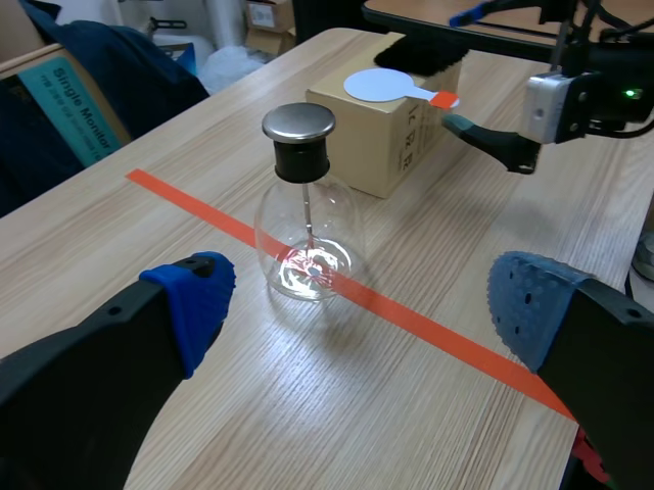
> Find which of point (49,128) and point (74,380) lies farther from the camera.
Point (49,128).
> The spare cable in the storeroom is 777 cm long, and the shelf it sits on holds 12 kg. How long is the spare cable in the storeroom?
The spare cable is 777 cm long.
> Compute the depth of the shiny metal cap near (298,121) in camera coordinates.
10.4 inches.
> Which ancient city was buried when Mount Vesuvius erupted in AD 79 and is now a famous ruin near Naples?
Pompeii
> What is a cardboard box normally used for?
Storing or shipping things
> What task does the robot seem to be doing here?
Reaching for a glass vessel
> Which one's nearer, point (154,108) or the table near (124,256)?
The table near (124,256).
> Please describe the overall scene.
A gripper with blue-tipped fingers is open over a light wood-grain table, facing a clear glass vessel with a black neck and metal top. A strip of orange-red tape runs across the table, and a cardboard box stands behind the vessel. Another robot arm is at the upper right, and more boxes are in the background.
